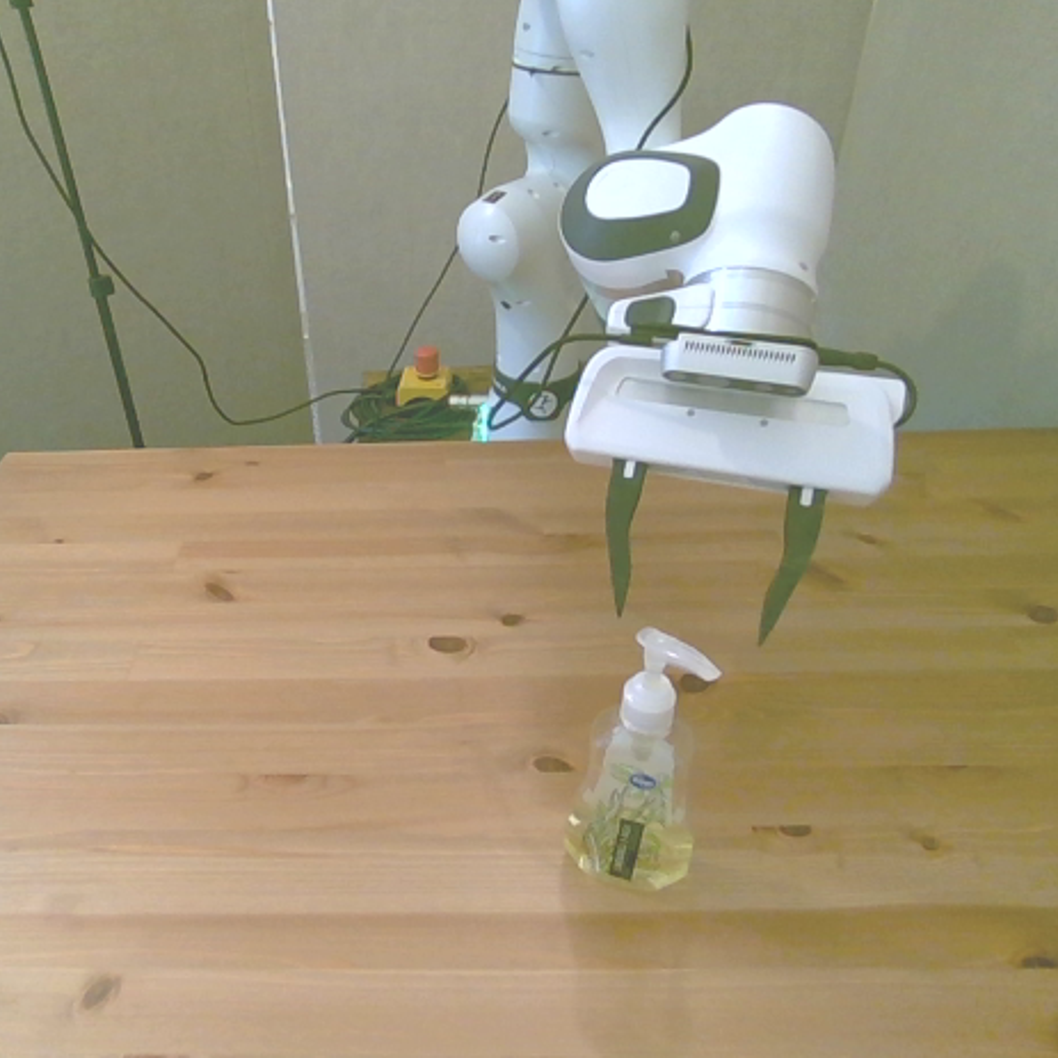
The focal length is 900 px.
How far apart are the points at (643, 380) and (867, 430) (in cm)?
13.6
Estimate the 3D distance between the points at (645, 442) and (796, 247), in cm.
15.1
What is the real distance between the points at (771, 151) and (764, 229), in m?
0.052
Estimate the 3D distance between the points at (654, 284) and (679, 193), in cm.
7.1
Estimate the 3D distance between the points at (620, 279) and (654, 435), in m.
0.122
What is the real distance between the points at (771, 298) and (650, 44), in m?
0.274
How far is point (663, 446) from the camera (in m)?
0.573
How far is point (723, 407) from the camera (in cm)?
56.8
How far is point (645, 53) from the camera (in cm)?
69.9
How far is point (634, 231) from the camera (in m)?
0.586
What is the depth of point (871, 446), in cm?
53.9
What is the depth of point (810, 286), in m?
0.560
